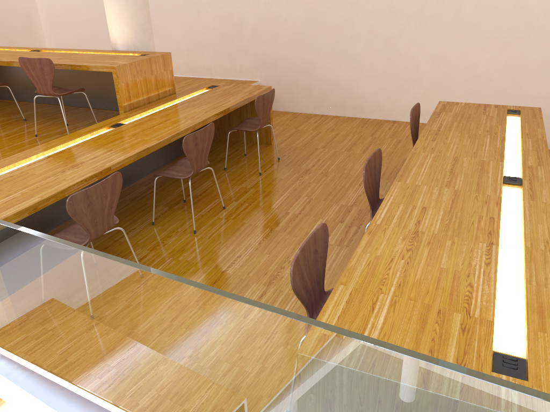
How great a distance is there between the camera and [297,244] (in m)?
3.13

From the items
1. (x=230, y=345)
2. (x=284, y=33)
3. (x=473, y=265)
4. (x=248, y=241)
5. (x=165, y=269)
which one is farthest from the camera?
(x=284, y=33)

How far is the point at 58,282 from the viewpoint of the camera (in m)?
1.82

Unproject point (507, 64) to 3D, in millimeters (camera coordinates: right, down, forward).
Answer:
(2404, -1467, 4919)

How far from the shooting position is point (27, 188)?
259 cm

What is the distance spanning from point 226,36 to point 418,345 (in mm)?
5452

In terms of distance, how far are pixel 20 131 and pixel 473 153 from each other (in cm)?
392

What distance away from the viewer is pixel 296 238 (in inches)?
126

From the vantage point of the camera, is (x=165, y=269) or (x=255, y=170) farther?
(x=255, y=170)

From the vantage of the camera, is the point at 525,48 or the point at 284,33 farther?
the point at 284,33

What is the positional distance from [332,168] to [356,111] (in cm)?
174

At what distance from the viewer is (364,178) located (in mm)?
2447

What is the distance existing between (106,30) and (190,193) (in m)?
4.71

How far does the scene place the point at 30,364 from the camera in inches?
88.6

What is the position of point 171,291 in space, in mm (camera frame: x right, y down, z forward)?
(-327, 269, 1498)

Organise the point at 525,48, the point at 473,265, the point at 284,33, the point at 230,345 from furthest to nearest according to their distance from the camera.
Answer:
the point at 284,33, the point at 525,48, the point at 473,265, the point at 230,345

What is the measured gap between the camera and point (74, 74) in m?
5.03

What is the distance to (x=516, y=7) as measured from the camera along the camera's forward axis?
4685mm

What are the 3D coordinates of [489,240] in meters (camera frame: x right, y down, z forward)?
(0.87, 0.14, 1.94)

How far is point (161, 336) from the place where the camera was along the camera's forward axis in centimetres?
162

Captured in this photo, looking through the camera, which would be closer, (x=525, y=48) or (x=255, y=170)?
(x=255, y=170)

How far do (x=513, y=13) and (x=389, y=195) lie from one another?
349cm

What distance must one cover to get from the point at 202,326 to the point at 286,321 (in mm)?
329
